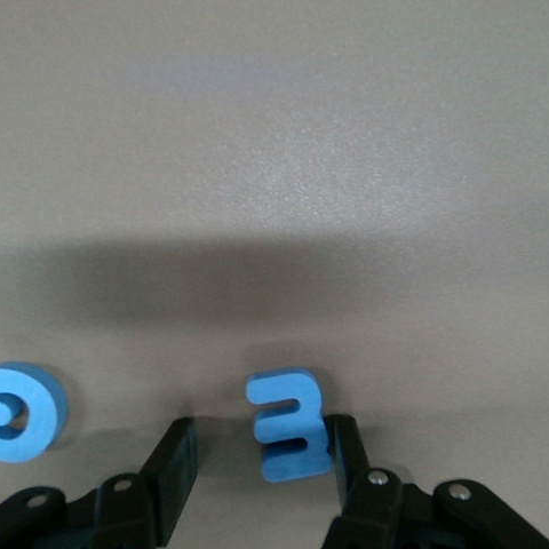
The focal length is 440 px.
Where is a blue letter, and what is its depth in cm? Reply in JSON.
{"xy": [288, 424], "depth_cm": 14.4}
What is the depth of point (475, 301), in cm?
15.0
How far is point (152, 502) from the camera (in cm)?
11.0
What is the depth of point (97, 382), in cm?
14.8
